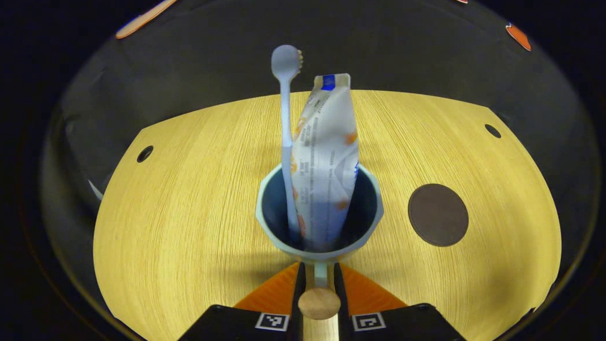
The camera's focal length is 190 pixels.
Farther one, pixel x=401, y=200 or pixel x=185, y=189?
Pixel x=185, y=189 is further away.

Which is closest to the camera between pixel x=432, y=117 and pixel x=170, y=220?
Pixel x=170, y=220 is closer to the camera.

Find the distance between pixel x=449, y=152 and the camera. Roughly is fine.
About 286 mm from the camera.

How far does the camera sit from pixel x=384, y=164? Roughly is fine.
Roughly 284 mm.

camera to pixel x=441, y=135 distance pls
Roughly is fine.
Depth: 317 mm.

What's the as-the-crow-flies distance from pixel x=185, y=189 to pixel x=441, y=135? Roughly is fine.
They're about 539 mm apart.

